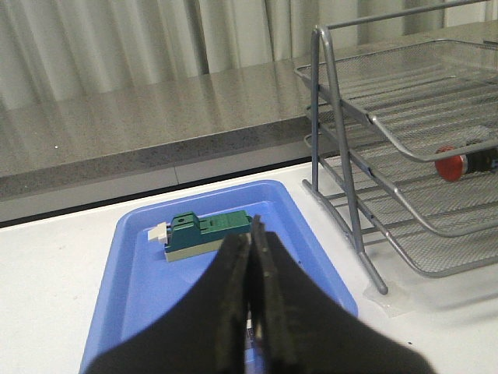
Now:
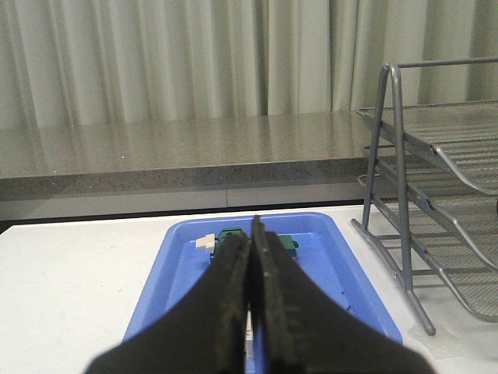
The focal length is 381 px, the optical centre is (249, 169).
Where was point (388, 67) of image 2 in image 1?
[318, 30]
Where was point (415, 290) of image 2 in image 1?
[365, 248]
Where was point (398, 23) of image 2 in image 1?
out of view
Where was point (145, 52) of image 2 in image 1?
[63, 19]
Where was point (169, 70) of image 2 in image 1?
[93, 36]
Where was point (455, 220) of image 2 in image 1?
[395, 189]
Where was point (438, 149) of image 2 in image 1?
[374, 118]
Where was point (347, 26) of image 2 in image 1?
out of view
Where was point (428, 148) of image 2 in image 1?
[364, 117]
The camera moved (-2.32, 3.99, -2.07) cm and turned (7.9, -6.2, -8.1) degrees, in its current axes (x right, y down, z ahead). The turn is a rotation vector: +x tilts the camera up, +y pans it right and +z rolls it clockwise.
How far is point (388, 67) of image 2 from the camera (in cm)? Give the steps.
Same point in image 1: (318, 30)
Lens distortion: small
Corrected for the turn = (318, 30) rotated by (-7.9, 6.2, 8.1) degrees = (373, 98)
Shift in y = 98 − 67 = 31 px
Pixels from centre = 98 − 169 = -71 px
Depth = (focal length × move down − pixels from centre × move ahead) / shift = (381 × 3.99 − (-71) × (-2.07)) / 31 = (1520.19 − 146.97) / 31 = 1373.22 / 31 = 44.3 cm
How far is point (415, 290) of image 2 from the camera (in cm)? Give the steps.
Same point in image 1: (365, 248)
Lens distortion: small
Corrected for the turn = (365, 248) rotated by (-7.9, 6.2, 8.1) degrees = (400, 329)
Shift in y = 329 − 290 = 39 px
Pixels from centre = 329 − 169 = 160 px
Depth = (focal length × move down − pixels from centre × move ahead) / shift = (381 × 3.99 − 160 × (-2.07)) / 39 = (1520.19 − (-331.2)) / 39 = 1851.39 / 39 = 47.5 cm
